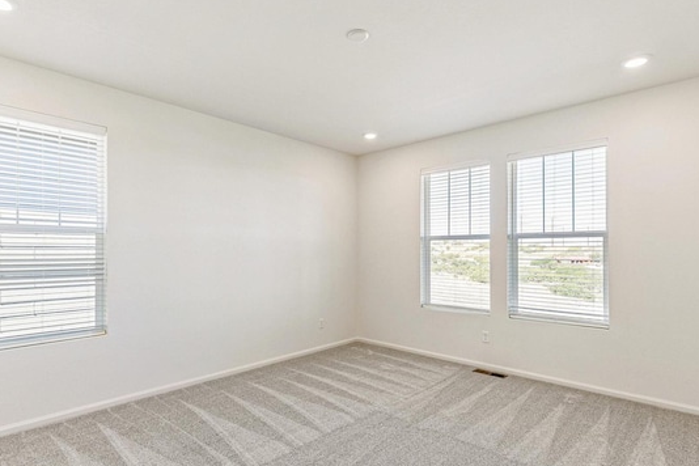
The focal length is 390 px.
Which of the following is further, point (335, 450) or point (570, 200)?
point (570, 200)

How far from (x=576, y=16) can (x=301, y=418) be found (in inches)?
126

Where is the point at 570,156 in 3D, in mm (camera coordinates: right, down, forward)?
(2089, -719, 3910)

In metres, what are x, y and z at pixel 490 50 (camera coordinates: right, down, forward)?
(0.94, -1.23, 2.78)

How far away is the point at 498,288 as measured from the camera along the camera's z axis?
4283 mm

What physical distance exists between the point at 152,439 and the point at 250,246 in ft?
7.01

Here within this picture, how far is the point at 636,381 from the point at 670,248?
115 cm

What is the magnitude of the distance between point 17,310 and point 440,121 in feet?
13.3

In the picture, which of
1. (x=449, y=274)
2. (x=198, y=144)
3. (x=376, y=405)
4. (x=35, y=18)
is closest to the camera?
(x=35, y=18)

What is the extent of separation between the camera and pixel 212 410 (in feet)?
9.98

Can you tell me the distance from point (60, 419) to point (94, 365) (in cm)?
42

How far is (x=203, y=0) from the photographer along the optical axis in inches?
85.1

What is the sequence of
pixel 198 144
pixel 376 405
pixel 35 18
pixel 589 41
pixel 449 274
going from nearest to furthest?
1. pixel 35 18
2. pixel 589 41
3. pixel 376 405
4. pixel 198 144
5. pixel 449 274

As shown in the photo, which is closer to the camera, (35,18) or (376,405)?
(35,18)

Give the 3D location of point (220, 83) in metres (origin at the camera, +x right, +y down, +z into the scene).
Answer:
(-1.05, -1.21, 3.20)

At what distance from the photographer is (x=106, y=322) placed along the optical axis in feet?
10.2

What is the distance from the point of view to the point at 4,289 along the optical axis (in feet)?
8.67

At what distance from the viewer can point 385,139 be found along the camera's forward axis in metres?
4.87

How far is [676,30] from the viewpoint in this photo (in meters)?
2.60

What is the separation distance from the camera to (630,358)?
3.47 metres

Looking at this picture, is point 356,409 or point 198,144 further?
point 198,144

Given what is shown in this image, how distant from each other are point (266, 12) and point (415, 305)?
367 centimetres

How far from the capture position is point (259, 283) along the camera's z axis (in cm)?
433
